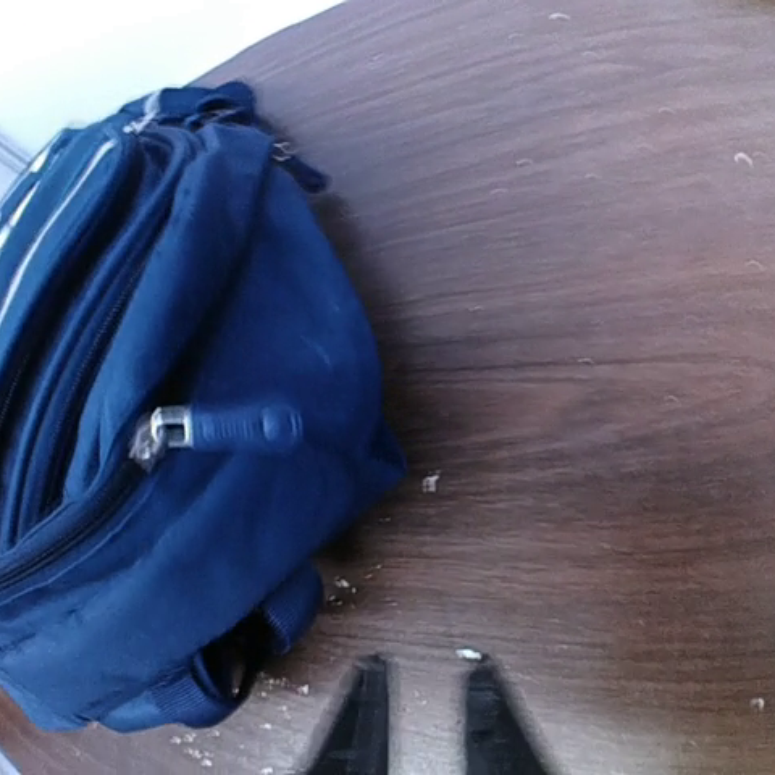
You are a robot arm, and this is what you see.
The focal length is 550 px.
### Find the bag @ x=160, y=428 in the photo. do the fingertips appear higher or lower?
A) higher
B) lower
B

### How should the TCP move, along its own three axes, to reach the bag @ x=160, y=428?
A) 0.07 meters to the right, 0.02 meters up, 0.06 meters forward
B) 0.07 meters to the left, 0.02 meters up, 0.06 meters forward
B

